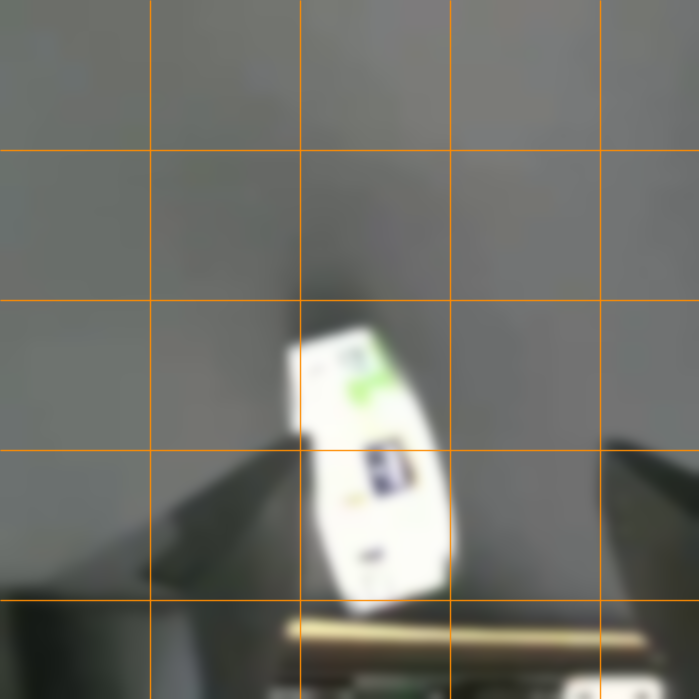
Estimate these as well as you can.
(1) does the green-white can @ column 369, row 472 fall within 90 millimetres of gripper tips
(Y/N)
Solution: Y
